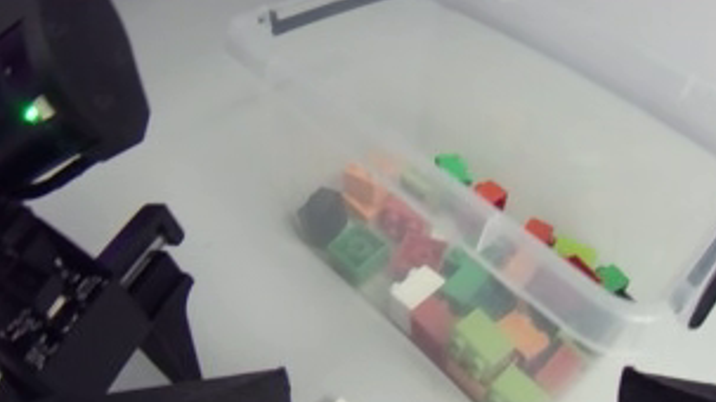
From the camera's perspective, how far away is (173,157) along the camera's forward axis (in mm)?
494

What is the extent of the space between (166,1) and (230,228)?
52.9 centimetres

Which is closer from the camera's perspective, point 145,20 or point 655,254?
point 655,254

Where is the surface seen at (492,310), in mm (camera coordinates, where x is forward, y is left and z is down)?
(236, -61, 50)

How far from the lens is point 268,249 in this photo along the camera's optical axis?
1.342 ft

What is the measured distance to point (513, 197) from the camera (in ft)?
1.316

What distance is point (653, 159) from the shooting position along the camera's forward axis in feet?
0.962

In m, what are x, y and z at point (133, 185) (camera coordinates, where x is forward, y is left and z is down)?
(0.469, 0.209, -0.017)

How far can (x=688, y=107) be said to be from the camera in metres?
0.264

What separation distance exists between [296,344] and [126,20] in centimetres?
62.8

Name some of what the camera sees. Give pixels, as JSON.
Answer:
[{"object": "clear container", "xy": [580, 48]}]

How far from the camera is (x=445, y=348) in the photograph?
1.002 ft

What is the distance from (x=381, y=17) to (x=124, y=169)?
284 millimetres

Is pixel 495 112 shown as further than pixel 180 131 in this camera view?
No

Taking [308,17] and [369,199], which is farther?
[308,17]

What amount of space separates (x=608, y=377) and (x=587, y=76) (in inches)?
7.91

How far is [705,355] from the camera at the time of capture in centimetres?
32.0

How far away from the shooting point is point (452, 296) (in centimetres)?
26.0
